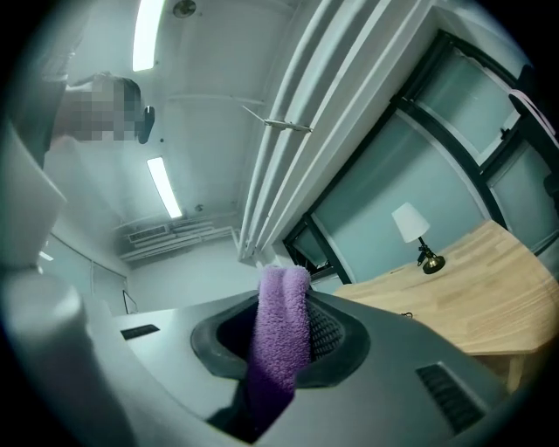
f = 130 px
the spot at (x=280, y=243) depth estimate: 2.64 meters
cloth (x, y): (x=282, y=300)
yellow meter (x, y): not visible
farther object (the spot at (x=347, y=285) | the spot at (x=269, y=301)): the spot at (x=347, y=285)
